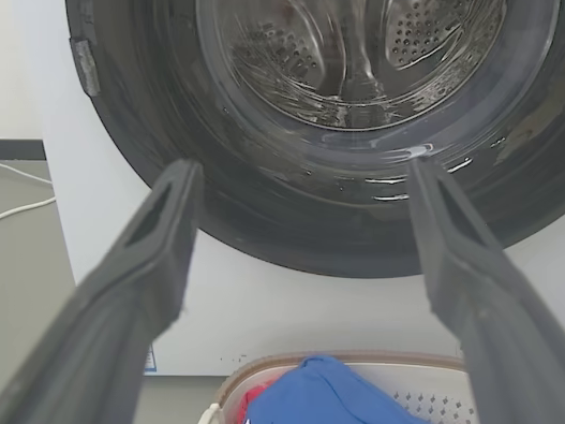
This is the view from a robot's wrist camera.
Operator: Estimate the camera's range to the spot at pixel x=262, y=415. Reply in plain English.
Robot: Maybe 20 inches.
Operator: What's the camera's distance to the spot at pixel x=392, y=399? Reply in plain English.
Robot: 21 inches, roughly.
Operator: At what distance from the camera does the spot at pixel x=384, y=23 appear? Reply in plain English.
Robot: 18 inches or so.
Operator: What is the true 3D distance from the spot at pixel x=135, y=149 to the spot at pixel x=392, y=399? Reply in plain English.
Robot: Roughly 13 inches.
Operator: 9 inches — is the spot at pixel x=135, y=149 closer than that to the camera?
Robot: no
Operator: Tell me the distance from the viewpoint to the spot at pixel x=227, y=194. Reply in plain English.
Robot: Somewhere near 19 inches.
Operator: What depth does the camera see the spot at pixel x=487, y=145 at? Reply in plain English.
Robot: The depth is 19 inches.
